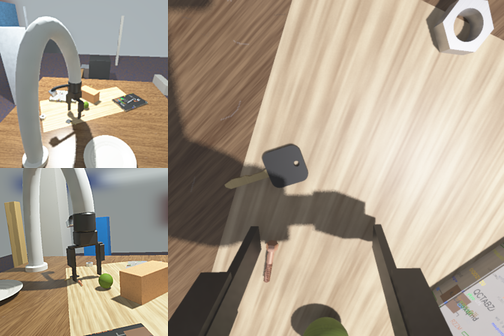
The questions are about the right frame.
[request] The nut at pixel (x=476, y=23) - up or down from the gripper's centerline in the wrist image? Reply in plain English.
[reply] Should be up.
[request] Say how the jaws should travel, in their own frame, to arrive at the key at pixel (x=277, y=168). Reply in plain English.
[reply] Should be 25 millimetres left, 52 millimetres up and 6 millimetres forward.
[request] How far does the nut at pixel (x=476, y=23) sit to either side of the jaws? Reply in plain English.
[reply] Just about 96 millimetres right.
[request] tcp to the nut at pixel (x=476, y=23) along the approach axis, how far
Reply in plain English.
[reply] Roughly 6 millimetres.
